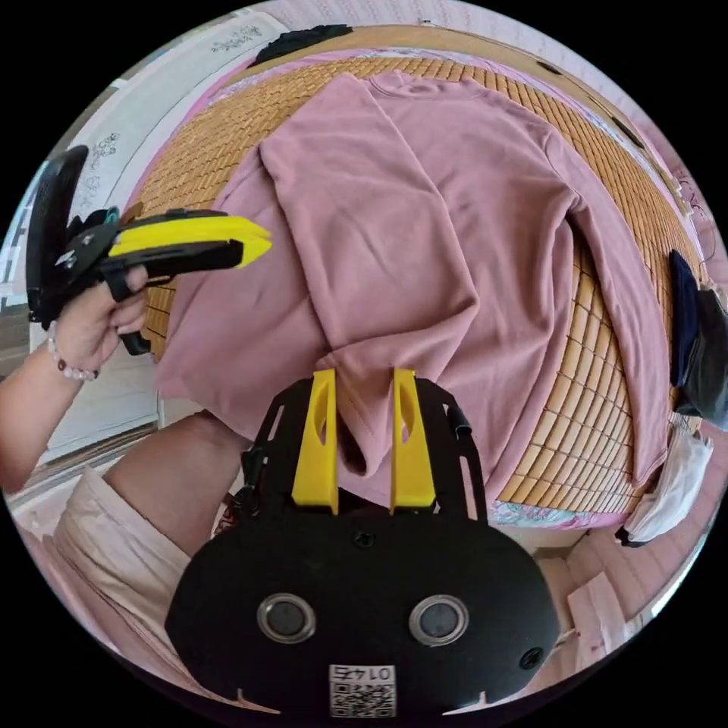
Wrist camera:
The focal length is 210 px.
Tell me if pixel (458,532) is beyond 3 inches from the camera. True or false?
false
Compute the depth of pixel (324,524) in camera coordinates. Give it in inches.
1.9 inches
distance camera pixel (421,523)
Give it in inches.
1.9 inches
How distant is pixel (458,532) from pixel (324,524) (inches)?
1.4 inches
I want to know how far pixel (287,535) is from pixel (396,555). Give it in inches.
1.1 inches
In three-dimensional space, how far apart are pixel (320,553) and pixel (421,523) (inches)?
1.1 inches
